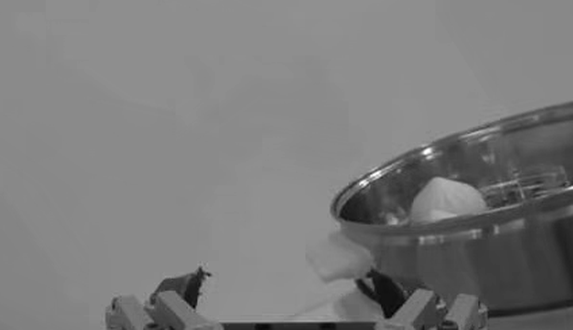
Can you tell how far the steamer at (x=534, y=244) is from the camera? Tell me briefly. 11.7 in from the camera.
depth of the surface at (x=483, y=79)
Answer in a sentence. Its depth is about 28.6 in.
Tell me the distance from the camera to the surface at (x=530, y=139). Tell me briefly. Approximately 19.3 in.
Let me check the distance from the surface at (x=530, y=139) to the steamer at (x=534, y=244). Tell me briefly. About 9.1 in.
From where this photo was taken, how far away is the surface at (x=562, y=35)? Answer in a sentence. Its depth is about 29.1 in.
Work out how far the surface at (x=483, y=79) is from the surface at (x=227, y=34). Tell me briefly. 16.2 in or so.
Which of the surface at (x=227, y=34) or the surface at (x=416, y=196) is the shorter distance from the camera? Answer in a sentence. That would be the surface at (x=416, y=196).
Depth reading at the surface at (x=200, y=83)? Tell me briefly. 26.4 in or so.
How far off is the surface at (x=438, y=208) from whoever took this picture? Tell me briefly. Close to 17.9 in.
